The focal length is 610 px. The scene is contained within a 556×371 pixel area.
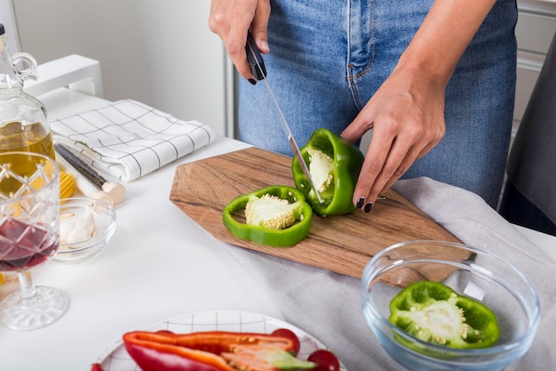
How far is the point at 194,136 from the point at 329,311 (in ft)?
1.77

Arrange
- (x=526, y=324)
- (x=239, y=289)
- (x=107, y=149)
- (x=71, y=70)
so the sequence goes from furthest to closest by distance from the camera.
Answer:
(x=71, y=70)
(x=107, y=149)
(x=239, y=289)
(x=526, y=324)

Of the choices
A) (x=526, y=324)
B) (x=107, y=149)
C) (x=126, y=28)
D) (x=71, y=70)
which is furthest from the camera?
(x=126, y=28)

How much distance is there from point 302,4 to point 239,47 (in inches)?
8.1

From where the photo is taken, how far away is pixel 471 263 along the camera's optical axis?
2.64 ft

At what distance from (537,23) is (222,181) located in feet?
4.72

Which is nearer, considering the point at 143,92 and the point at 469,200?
the point at 469,200

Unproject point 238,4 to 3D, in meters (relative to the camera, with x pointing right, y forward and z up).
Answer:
(-0.07, 1.11, 0.33)

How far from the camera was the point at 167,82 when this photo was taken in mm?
2578

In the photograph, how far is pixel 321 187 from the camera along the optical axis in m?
1.01

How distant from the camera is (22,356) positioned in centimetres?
73

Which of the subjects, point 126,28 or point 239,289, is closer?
point 239,289

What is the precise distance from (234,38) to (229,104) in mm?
1478

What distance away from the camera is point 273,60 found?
130cm

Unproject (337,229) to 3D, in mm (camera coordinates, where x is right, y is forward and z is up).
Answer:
(96, 966, -69)

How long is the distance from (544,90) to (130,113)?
933mm

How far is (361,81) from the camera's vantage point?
3.91 feet

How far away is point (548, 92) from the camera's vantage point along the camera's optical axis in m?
1.38

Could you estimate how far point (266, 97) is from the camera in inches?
51.7

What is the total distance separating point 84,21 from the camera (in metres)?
2.27

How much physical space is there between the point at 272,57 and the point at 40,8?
3.95ft

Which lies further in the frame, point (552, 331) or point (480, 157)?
point (480, 157)

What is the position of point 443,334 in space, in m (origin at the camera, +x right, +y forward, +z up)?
(0.18, 0.66, -0.16)
